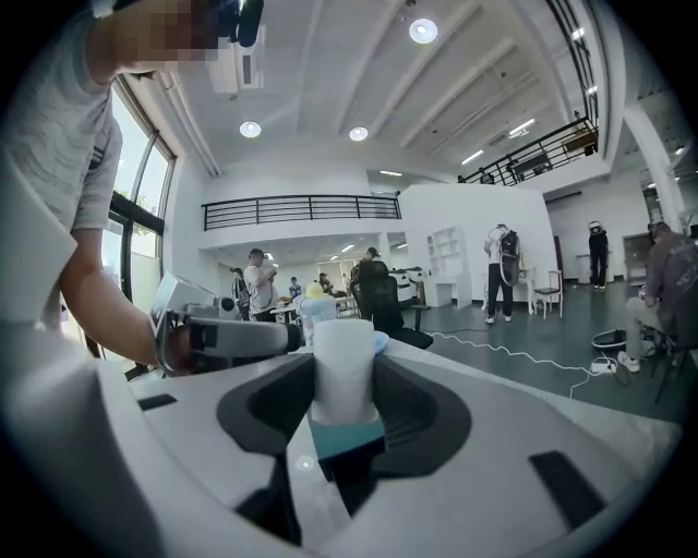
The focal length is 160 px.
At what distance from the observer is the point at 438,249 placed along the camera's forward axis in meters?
3.962

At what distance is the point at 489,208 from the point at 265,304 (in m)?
4.471

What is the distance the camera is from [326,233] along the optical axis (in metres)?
4.618

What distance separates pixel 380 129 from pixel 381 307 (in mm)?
6511

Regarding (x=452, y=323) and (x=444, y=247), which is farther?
(x=444, y=247)

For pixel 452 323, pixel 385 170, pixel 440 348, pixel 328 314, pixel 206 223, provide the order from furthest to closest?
pixel 385 170 → pixel 206 223 → pixel 452 323 → pixel 440 348 → pixel 328 314

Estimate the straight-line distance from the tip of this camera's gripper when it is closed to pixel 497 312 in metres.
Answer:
3.719

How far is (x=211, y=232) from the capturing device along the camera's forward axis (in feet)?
11.781

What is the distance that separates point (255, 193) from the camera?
4162 mm

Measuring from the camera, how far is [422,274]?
4.495m

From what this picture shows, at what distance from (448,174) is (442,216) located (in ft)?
16.239

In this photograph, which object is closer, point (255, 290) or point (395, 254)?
point (255, 290)

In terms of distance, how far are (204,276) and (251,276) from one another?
310.6cm

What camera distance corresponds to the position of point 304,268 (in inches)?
285.27

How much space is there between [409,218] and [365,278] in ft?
13.933

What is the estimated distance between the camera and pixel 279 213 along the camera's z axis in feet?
14.230

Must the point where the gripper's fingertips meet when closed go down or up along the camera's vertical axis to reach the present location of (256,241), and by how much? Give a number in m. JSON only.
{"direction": "up", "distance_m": 0.918}

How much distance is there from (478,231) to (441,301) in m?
1.898

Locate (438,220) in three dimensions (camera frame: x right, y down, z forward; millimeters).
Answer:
(2413, -1401, 3896)

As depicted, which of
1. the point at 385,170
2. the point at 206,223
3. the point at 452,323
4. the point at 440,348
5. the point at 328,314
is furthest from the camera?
the point at 385,170

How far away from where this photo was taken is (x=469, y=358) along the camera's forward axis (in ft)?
4.861

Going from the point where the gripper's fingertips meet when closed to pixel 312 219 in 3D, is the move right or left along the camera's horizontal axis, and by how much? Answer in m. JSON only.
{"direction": "left", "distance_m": 0.993}

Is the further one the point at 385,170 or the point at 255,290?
the point at 385,170

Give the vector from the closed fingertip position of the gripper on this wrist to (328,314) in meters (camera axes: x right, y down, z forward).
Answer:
(-0.032, 0.031, 0.222)

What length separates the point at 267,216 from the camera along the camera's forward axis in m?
4.154

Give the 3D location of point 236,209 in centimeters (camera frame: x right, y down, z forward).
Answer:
(-313.9, -180.2, 393.3)

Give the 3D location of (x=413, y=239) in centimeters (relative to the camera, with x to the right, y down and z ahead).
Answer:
(209.1, -108.9, 490.6)
